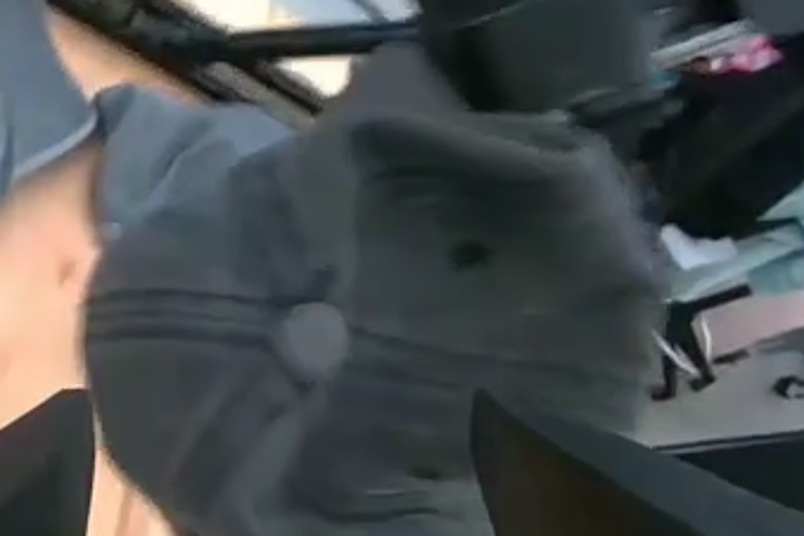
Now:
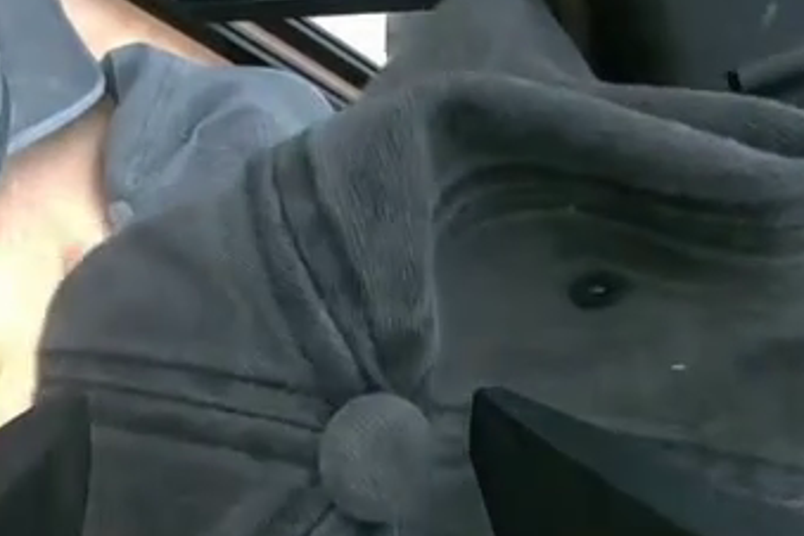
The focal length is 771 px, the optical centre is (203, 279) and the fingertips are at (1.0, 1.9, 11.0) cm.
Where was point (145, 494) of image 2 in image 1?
[159, 377]
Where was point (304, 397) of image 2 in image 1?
[263, 306]
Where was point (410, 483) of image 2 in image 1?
[331, 356]
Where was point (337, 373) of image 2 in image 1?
[287, 291]
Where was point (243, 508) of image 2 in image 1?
[223, 381]
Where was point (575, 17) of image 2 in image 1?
[454, 71]
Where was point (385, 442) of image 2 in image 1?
[315, 331]
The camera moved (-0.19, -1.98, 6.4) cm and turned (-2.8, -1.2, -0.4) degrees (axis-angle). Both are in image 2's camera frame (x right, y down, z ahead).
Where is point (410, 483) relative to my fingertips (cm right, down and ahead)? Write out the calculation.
Same point in image 1: (331, 356)
Lens distortion: small
With the camera's turn undone = (331, 356) rotated by (2.8, 1.2, 0.4) degrees = (347, 319)
Parallax in y = 319 − 483 = -164 px
Pixels from centre = 319 − 279 = 40 px
Depth = (focal length × move down − pixels from centre × move ahead) / parallax = (771 × (-1.98) − 40 × 6.4) / (-164) = (-1526.58 − 256) / (-164) = -1782.58 / (-164) = 10.9 cm
Right of the camera = (x − centre x) × depth / focal length = (410 − 203) × 10.9 / 771 = 2.9 cm
Down from the camera = (y − centre y) × depth / focal length = (483 − 279) × 10.9 / 771 = 2.9 cm
From the fingertips = (right, down, depth) − fingertips = (2.9, 2.9, 10.9) − (1.0, 1.9, 11.0) = (1.9, 1.0, -0.1) cm
If I closed now, would that point be between the fingertips? yes
